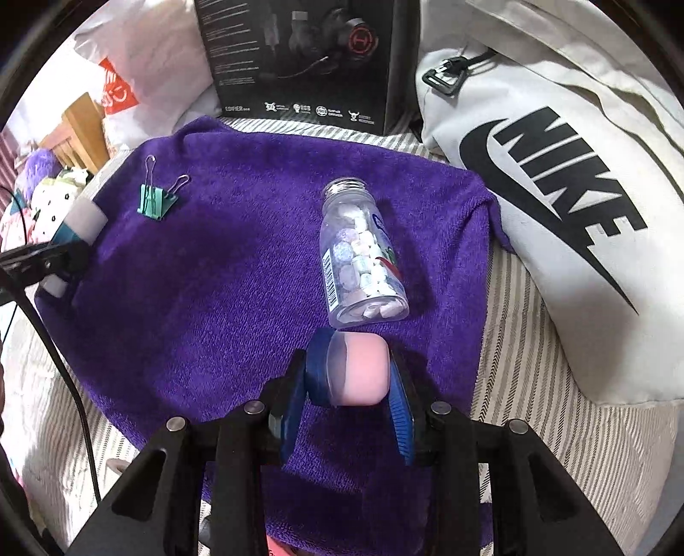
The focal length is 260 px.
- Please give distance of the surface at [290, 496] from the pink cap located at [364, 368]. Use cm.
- 7.4 centimeters
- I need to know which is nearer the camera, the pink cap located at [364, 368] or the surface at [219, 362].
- the pink cap located at [364, 368]
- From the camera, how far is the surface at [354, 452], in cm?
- 10.6 centimeters
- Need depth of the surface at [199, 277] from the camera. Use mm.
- 148 millimeters
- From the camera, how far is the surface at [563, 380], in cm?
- 12.0 centimeters
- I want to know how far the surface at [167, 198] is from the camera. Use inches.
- 6.7 inches
